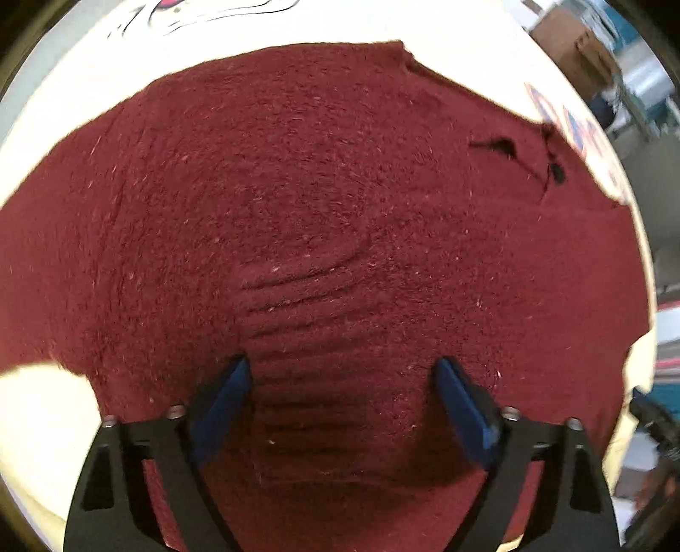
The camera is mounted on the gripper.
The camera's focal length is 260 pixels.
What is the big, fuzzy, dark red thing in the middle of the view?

It is a piece of clothing made of soft fabric, lying spread out.

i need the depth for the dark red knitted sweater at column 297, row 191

9.2 cm

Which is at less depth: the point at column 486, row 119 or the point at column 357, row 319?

the point at column 357, row 319

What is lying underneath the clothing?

A pale, cream-coloured surface with some printed drawings.

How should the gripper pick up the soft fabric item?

Pinch a raised fold of the cloth gently between the fingers and lift slowly so it does not slip or snag.

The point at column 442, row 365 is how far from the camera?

9.3 cm

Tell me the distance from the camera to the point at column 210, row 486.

7.9 cm

